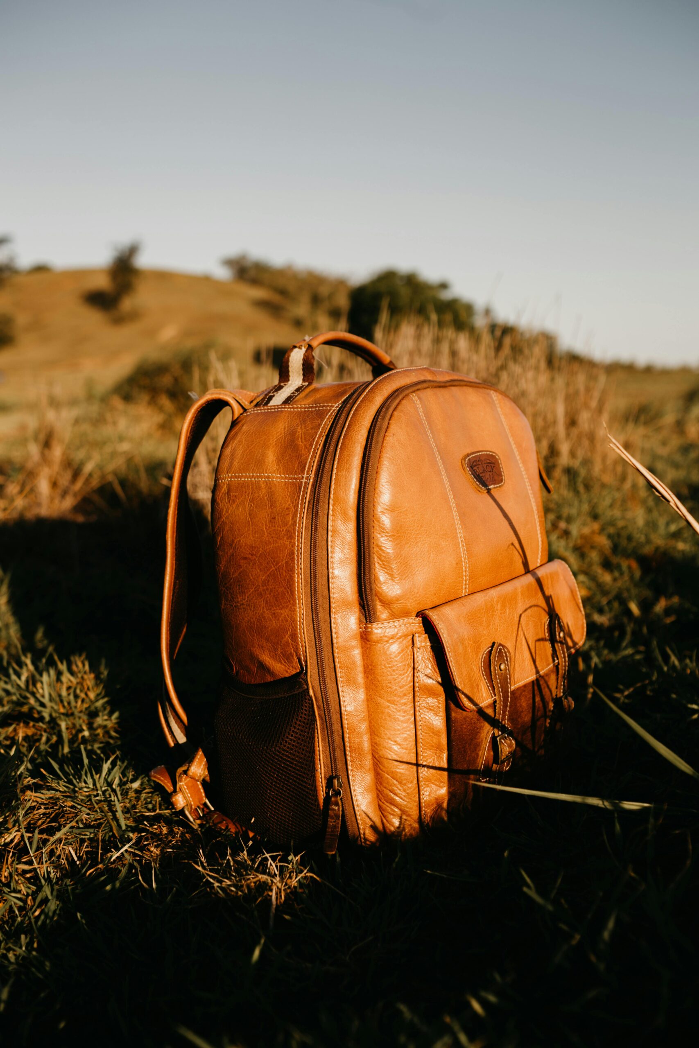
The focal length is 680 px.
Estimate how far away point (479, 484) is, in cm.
63.3
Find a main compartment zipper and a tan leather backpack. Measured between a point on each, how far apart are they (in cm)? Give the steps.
Main compartment zipper: at (323, 592), depth ≈ 55.3 cm
Tan leather backpack: at (367, 599), depth ≈ 55.0 cm
Difference in the image plane ≈ 3.6 cm
Depth difference = 55.3 - 55.0 = 0.3 cm
Total distance = √(difference in the image plane² + depth difference²) = √(3.6² + 0.3²) = 3.6 cm
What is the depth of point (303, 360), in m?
0.679
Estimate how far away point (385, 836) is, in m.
0.566
